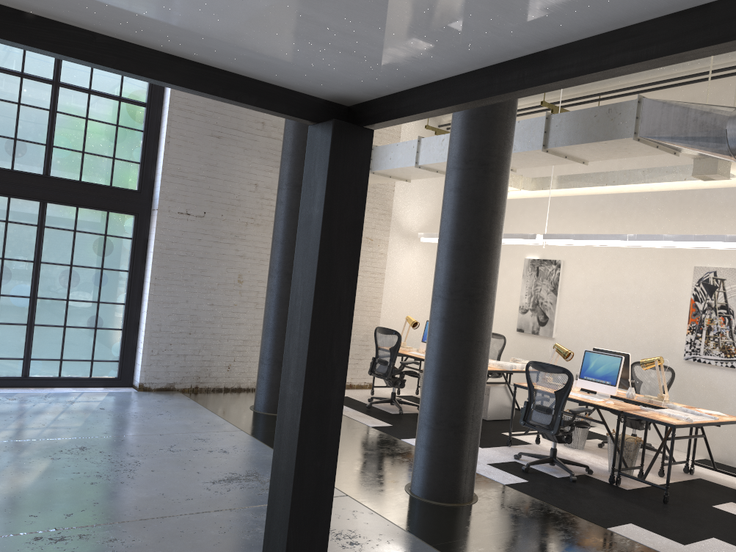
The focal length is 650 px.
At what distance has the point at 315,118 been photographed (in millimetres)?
2161

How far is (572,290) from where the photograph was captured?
9677 mm

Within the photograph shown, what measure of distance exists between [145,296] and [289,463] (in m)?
6.69

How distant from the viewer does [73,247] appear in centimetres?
792

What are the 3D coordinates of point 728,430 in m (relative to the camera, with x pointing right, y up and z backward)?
(4.27, -1.83, -7.66)

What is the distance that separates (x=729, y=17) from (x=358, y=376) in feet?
30.0

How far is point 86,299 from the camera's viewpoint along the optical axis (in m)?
8.05

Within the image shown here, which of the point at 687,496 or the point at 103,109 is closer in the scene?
the point at 687,496

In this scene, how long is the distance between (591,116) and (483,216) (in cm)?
122

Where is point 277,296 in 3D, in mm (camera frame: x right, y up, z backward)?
(-1071, -249, -7715)

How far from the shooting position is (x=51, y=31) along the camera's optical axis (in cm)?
171

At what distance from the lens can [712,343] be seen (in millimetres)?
7875

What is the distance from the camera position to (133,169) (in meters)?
8.28

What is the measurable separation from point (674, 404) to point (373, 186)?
17.3 feet

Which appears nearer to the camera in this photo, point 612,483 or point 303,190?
point 303,190

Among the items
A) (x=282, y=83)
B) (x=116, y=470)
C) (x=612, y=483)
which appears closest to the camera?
(x=282, y=83)

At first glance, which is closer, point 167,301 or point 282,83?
point 282,83

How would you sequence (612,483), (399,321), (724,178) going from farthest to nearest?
(399,321) → (612,483) → (724,178)

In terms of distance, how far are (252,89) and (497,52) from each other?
808 millimetres

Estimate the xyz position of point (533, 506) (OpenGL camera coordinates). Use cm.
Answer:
(136, -190, -533)

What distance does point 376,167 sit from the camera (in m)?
7.76

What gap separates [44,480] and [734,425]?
23.9 ft

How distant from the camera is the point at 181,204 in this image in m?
8.34
